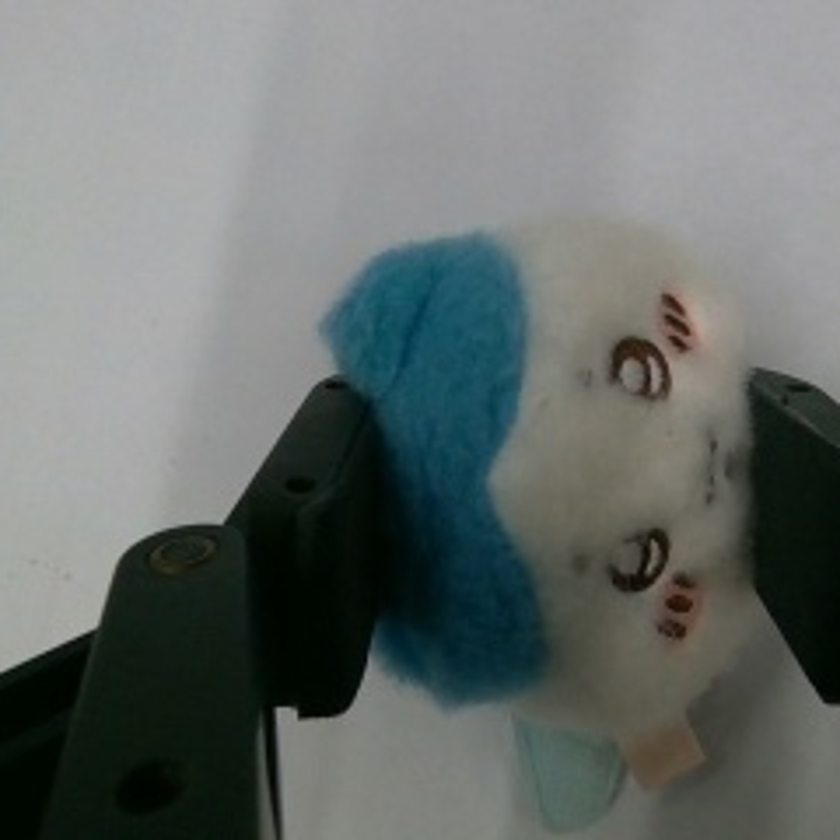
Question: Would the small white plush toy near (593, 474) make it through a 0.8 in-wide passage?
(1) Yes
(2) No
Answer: (2) No

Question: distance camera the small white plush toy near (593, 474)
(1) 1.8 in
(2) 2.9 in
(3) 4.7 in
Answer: (2) 2.9 in

